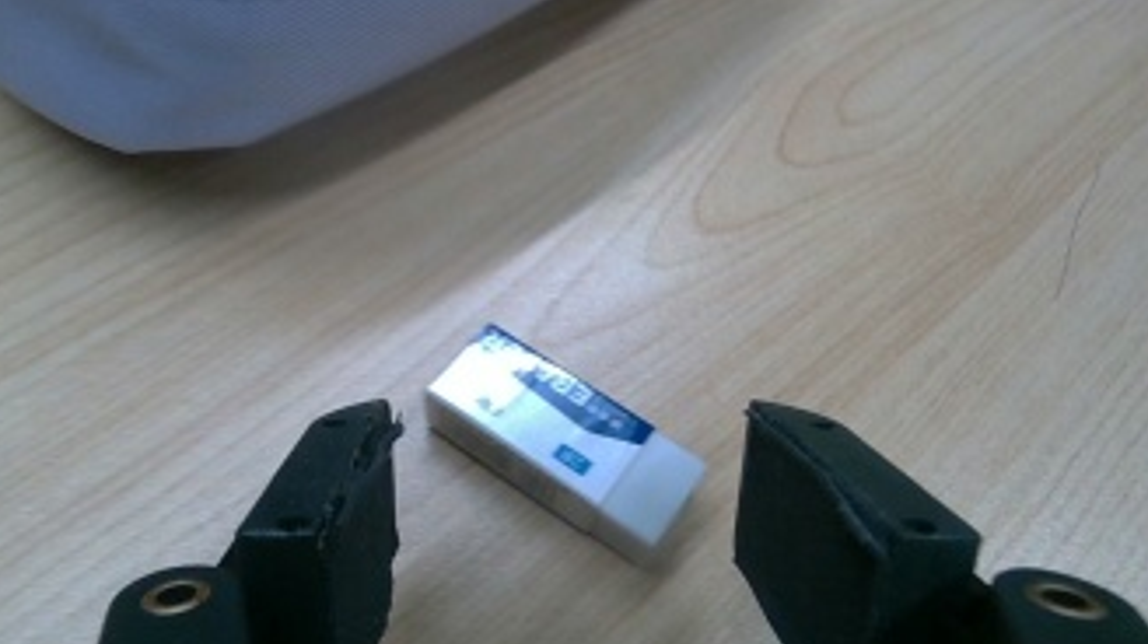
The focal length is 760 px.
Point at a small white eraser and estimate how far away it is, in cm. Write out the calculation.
Location: (565, 439)
Opposite edges: (449, 366), (676, 518)
Size in pixels = sqrt((676 - 449)^2 + (518 - 366)^2) = 273 px
Real size: about 4.2 cm
Depth = focal length * real size / size in pixels = 760 * 4.2 / 273 = 11.7 cm
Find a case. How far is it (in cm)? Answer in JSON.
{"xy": [225, 57], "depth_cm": 11.6}
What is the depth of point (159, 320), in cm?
13.8
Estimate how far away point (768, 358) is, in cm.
14.1
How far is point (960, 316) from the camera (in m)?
0.15
